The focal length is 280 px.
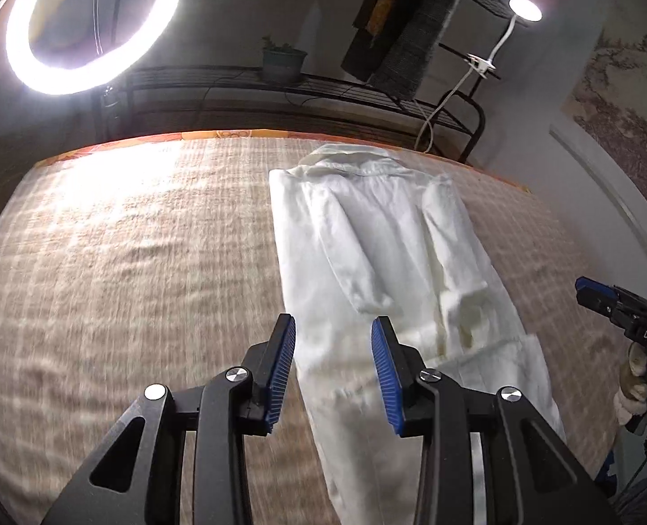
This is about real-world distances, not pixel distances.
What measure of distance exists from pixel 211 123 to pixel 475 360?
3.708 ft

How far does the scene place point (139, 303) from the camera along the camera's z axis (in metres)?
0.17

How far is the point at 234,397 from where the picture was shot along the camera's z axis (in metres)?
0.07

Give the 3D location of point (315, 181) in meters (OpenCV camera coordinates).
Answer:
(-0.008, -0.084, 0.274)

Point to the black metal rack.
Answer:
[286, 92]

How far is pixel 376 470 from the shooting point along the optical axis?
0.14 meters

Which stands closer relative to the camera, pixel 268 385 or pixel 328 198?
pixel 268 385

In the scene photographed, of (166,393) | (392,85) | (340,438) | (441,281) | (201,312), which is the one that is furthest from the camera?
(392,85)

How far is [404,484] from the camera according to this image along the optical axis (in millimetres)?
133

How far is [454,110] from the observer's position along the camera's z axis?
134.3 centimetres

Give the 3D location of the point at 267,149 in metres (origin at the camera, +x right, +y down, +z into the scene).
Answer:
(-0.068, -0.135, 0.306)

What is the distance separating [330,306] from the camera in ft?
0.66

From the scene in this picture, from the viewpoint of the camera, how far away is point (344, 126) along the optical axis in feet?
3.93

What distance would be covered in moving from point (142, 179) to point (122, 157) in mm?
67

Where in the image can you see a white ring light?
[89,30]

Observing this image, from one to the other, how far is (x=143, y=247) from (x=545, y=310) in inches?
18.51

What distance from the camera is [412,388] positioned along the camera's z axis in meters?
0.07

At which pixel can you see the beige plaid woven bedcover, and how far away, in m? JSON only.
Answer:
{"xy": [129, 284], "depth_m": 0.181}

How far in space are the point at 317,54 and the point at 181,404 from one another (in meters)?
1.36

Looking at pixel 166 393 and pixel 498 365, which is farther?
pixel 498 365
